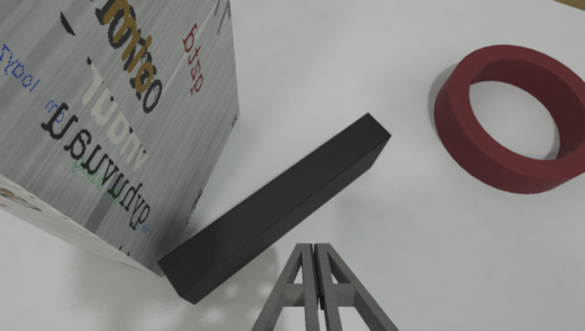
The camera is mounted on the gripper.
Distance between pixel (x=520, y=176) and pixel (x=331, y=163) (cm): 11.8
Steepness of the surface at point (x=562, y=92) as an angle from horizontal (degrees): 90
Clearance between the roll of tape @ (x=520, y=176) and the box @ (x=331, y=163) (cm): 5.4
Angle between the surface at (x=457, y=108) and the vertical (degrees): 89
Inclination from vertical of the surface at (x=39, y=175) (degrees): 0
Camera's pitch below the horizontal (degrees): 65
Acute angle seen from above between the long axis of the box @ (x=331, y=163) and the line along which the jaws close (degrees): 39
